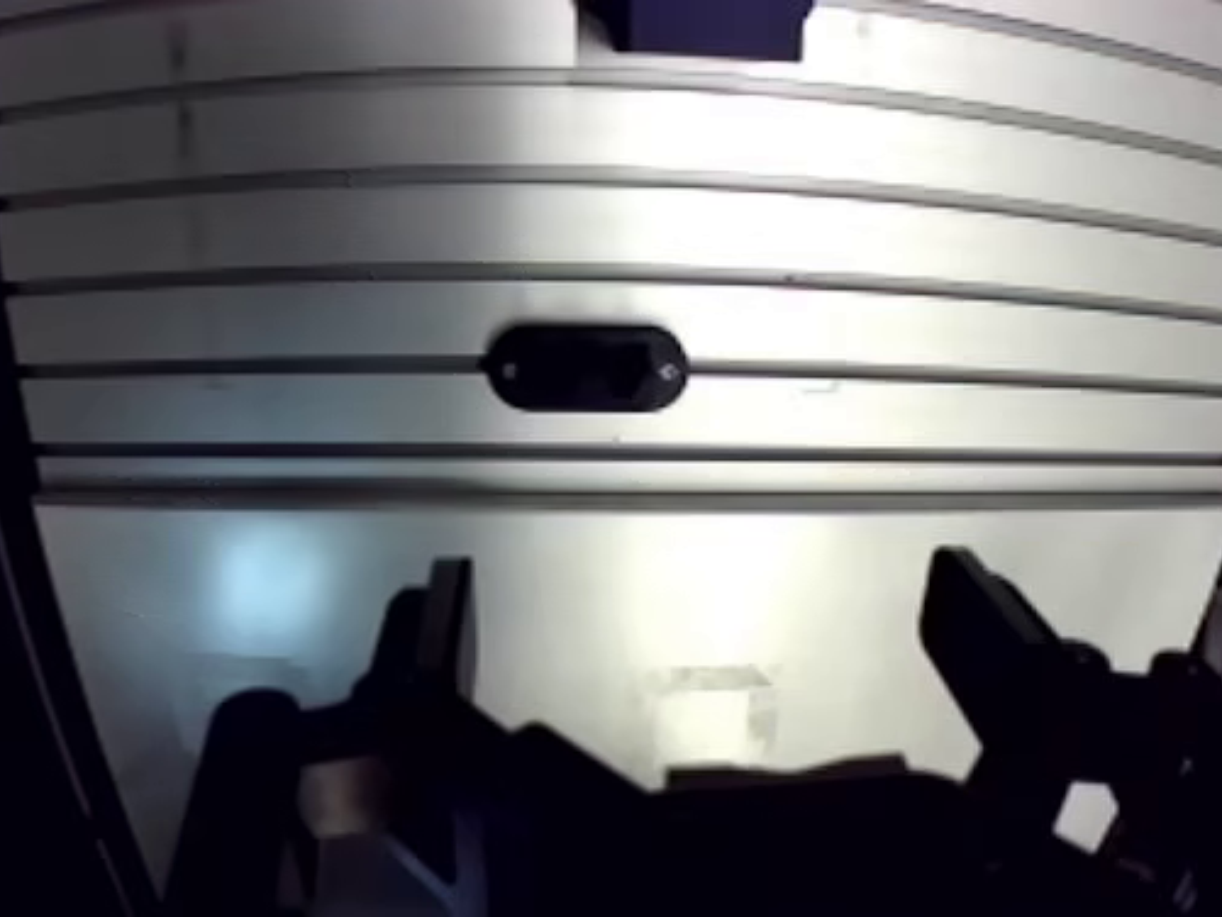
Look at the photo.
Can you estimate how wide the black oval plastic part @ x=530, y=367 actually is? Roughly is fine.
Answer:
0.04 m.
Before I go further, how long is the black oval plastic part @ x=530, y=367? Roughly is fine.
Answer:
0.10 m.
